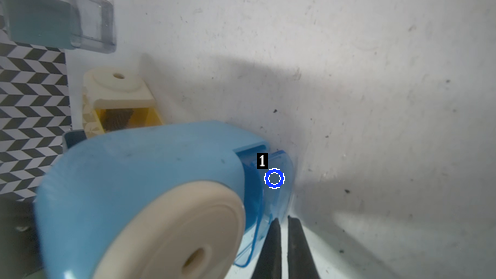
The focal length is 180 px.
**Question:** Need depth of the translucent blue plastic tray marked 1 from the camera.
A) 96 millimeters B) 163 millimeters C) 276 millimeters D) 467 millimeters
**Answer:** A) 96 millimeters

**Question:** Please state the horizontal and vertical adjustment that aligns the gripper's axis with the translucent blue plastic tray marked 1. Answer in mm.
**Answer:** left 1 millimeter; up 19 millimeters

